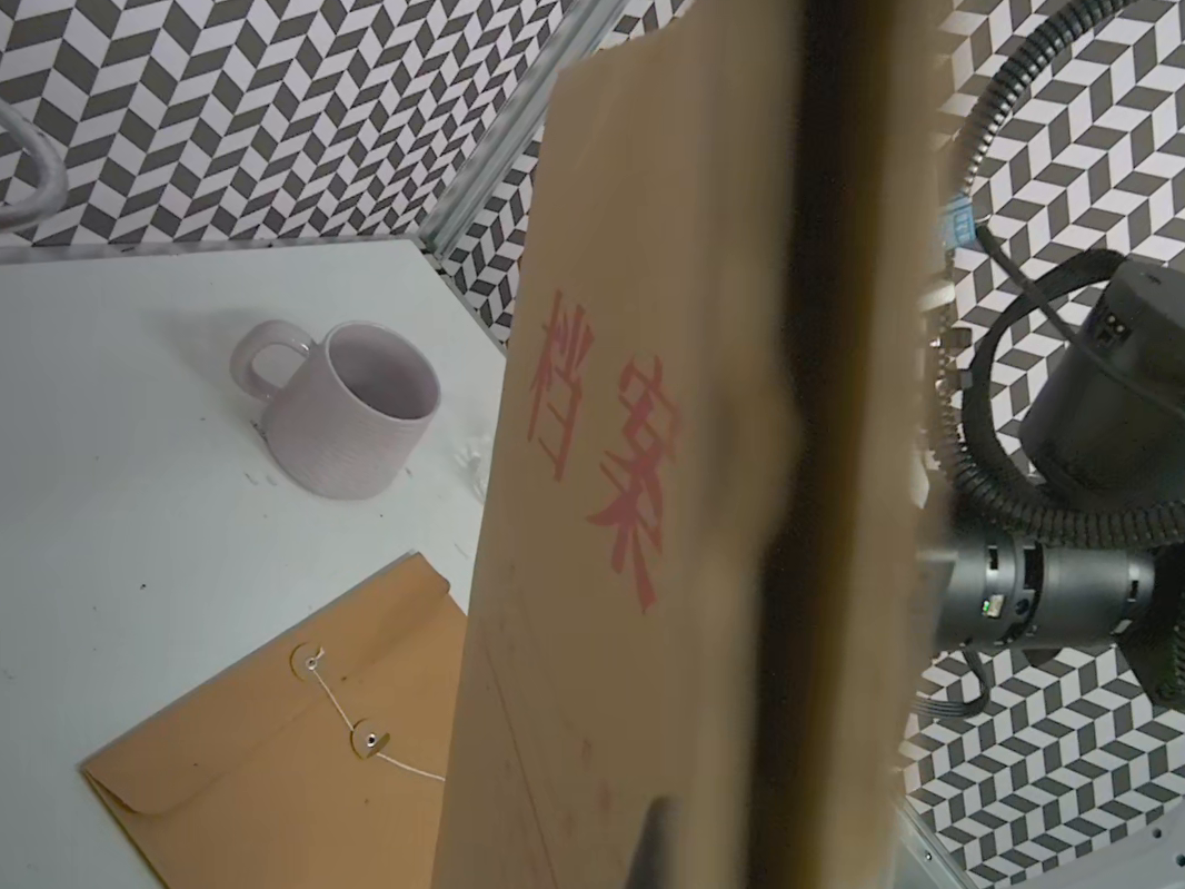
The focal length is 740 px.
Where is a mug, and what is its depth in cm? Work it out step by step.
Pixel: (349, 415)
Edges: (239, 343), (412, 447)
Span in pixels = √((412 − 239)² + (447 − 343)²) = 202 px
Actual span ≈ 13.6 cm
Depth = focal length × actual span ÷ span in pixels = 740 × 13.6 ÷ 202 = 49.8 cm
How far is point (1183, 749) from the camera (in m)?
0.713
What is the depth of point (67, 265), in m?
0.516
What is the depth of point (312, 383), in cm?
51.3
